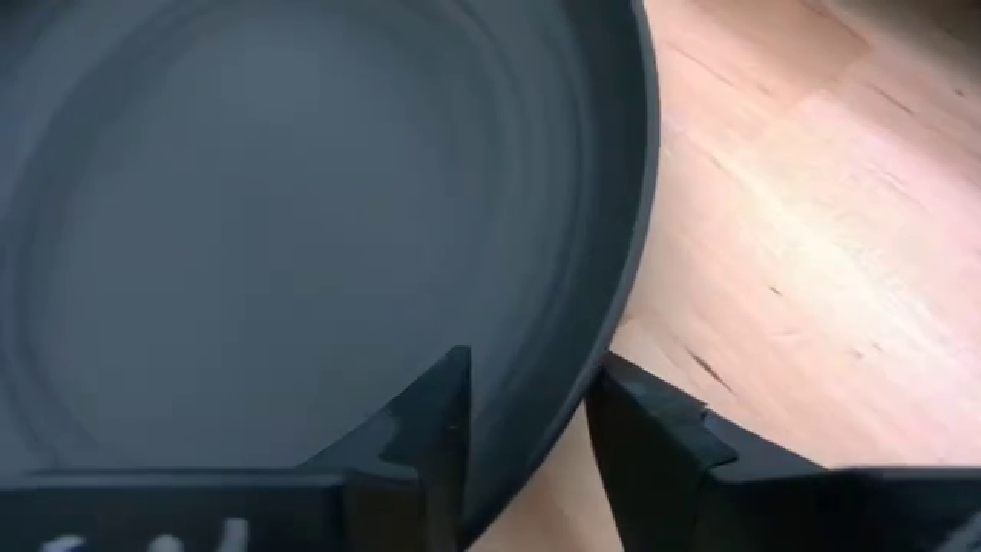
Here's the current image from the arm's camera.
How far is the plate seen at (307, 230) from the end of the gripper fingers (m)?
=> about 0.084 metres
